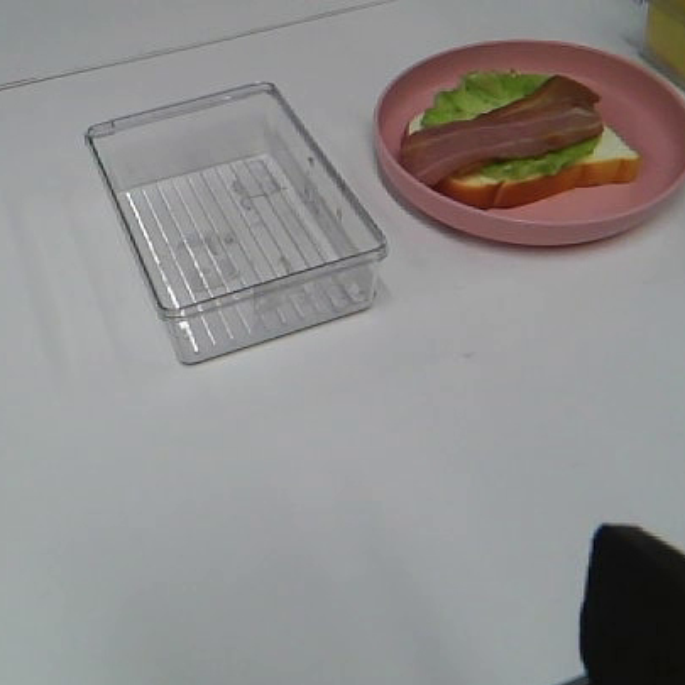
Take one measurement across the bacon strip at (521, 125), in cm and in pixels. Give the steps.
Real span ≈ 14.0 cm
Opposite edges: (404, 167), (597, 99)
Span in the image = sqrt((597 - 404)^2 + (167 - 99)^2) = 205 px
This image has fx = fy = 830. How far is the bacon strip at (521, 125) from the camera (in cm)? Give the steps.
Distance = focal length * real span / span in the image = 830 * 14.0 / 205 = 56.7 cm
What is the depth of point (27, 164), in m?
0.61
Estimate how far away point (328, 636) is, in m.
0.37
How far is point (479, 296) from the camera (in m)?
0.50
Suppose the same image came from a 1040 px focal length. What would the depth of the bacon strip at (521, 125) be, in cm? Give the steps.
Distance = focal length * real span / span in the image = 1040 * 14.0 / 205 = 71.0 cm
